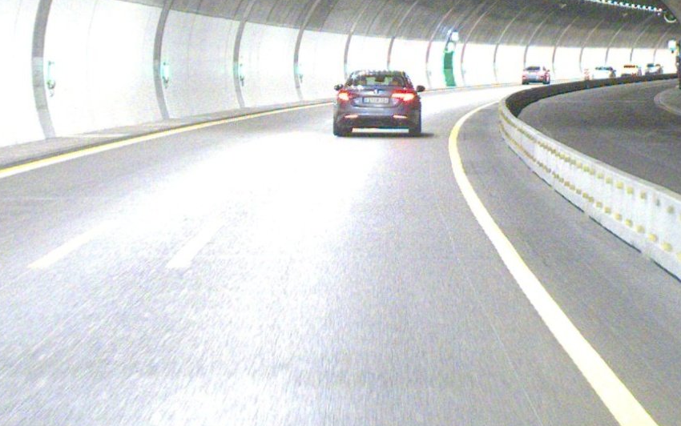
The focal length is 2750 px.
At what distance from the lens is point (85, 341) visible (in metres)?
14.8

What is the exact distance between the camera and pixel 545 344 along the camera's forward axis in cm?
1483

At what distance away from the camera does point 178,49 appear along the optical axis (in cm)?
7349

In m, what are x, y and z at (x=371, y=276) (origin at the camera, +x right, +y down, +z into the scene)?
(0.22, 0.45, 19.42)

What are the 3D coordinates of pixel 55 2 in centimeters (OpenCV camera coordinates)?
(-548, -401, 5276)

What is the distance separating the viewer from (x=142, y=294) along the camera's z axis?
58.4 ft

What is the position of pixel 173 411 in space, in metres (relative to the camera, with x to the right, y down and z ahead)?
(-0.73, 0.86, 12.11)

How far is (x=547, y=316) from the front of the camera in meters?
16.3

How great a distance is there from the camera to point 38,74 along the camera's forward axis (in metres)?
51.4

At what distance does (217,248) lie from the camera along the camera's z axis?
73.1 ft

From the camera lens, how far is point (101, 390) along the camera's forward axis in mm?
12853

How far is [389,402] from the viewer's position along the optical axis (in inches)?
484
